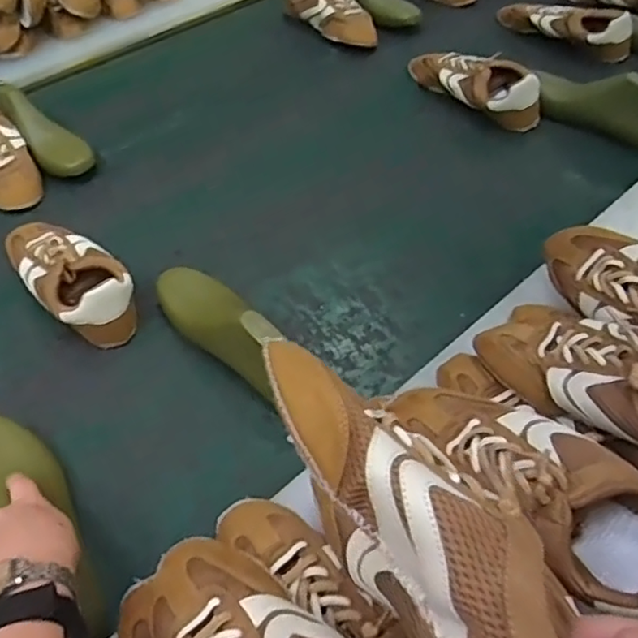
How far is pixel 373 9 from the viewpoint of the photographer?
112.9 centimetres

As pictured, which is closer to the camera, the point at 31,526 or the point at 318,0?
the point at 31,526

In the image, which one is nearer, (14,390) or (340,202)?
(14,390)

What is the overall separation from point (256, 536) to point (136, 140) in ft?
2.23

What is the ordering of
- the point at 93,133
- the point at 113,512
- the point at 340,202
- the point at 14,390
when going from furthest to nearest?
the point at 93,133 > the point at 340,202 > the point at 14,390 > the point at 113,512

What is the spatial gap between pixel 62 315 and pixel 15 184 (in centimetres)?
29.5

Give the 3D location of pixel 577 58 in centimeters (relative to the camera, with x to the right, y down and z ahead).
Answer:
(48.2, -48.7, 108.3)

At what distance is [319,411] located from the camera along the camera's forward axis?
0.967 ft

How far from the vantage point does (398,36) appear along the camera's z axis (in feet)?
3.72

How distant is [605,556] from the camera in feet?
1.44

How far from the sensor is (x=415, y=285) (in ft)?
2.46

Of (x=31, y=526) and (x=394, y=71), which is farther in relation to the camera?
(x=394, y=71)

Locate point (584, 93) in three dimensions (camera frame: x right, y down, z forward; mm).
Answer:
(409, -348, 903)

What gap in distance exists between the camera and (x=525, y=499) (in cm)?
41.9

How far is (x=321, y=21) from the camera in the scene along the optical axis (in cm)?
109.7

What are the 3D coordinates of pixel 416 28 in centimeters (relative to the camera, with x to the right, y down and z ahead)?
(19.6, -58.4, 115.1)

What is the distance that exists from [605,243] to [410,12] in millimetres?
731

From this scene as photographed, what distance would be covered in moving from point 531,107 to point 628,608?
2.474ft

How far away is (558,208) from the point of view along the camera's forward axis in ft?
3.09

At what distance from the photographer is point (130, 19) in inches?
42.31

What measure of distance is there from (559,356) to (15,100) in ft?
2.71

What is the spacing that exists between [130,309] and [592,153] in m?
0.75

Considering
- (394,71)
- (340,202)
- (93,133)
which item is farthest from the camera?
(394,71)
